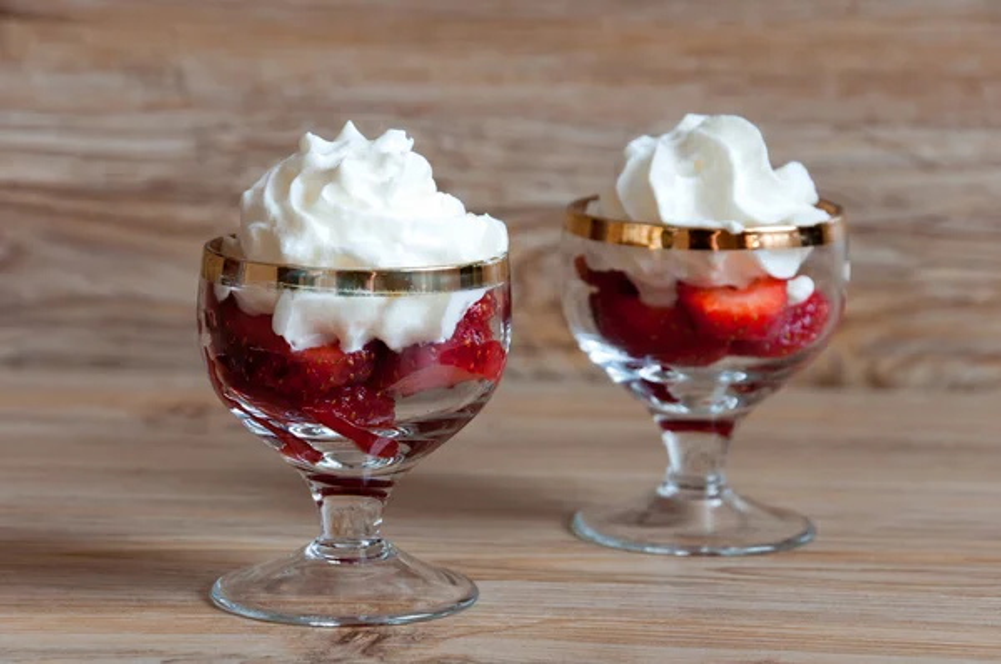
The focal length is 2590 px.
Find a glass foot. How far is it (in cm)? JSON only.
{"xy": [342, 591], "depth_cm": 66.5}
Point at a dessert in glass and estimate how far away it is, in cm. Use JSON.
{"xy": [354, 359], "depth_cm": 63.2}
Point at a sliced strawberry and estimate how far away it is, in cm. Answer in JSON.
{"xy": [654, 331], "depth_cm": 72.6}
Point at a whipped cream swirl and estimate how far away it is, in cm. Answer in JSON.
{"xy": [361, 232], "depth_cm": 63.7}
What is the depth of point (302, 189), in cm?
64.5
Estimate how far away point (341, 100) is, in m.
0.972
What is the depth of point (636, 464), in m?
0.839
